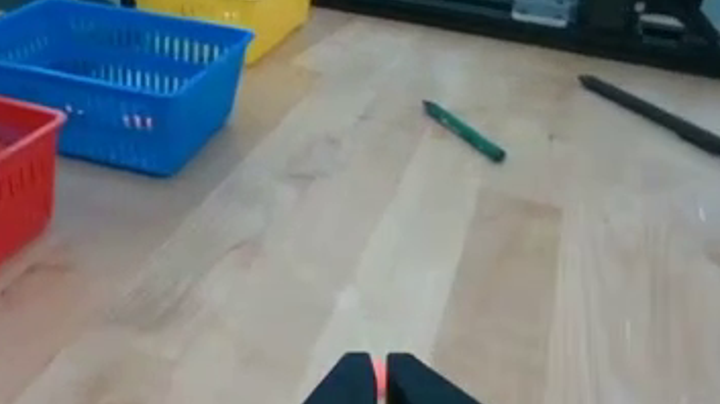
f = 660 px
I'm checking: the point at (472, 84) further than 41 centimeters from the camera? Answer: Yes.
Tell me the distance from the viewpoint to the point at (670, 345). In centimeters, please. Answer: Depth: 29.7 centimeters.
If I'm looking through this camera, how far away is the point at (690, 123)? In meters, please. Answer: Approximately 0.495 meters.
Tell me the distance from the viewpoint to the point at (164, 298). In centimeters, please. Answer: It's 28.8 centimeters away.
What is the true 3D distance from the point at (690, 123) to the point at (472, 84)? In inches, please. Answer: 6.3 inches
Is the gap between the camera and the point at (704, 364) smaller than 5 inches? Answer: No.
